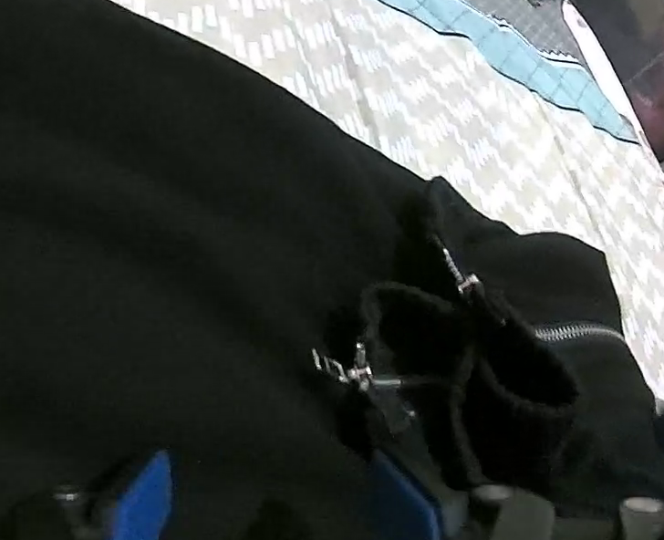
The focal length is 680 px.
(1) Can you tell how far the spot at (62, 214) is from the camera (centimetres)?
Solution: about 17.0 centimetres
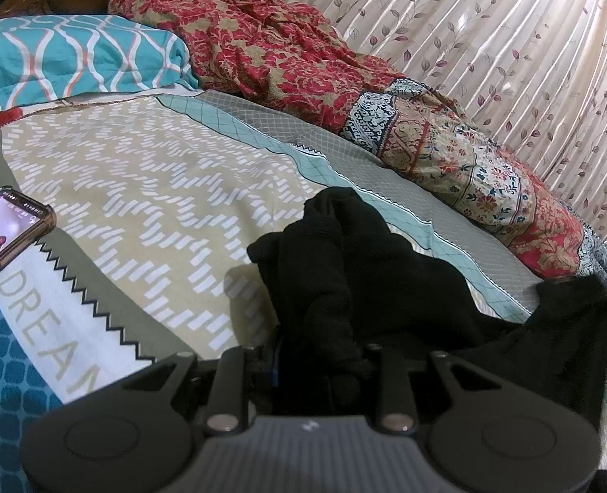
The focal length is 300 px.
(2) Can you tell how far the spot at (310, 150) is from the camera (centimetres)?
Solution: about 41.0 centimetres
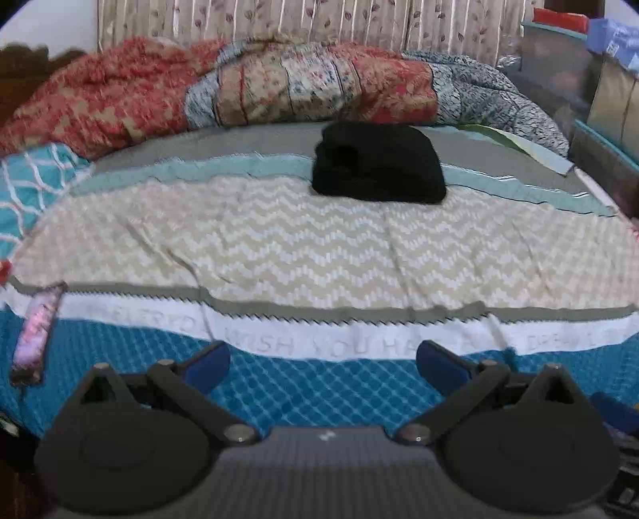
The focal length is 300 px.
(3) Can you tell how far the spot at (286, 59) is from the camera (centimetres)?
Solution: about 70.4 centimetres
